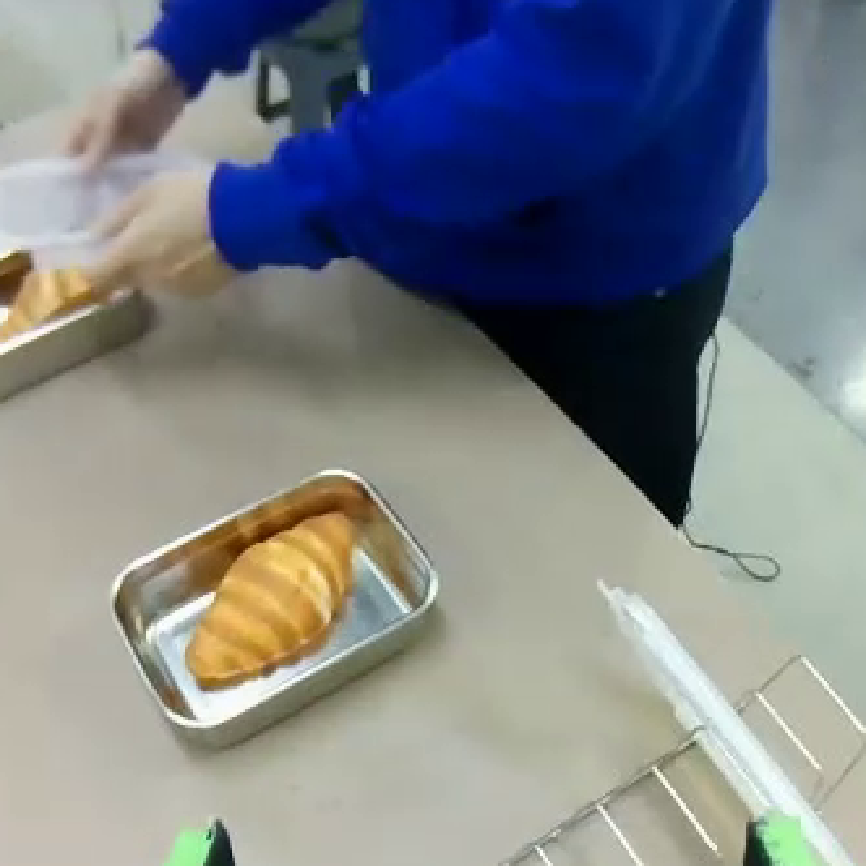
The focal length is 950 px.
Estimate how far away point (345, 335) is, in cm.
76.4
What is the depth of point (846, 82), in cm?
286.0
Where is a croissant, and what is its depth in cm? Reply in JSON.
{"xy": [283, 593], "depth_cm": 58.0}
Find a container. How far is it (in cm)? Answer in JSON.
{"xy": [160, 596], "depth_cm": 59.9}
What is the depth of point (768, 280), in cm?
219.3
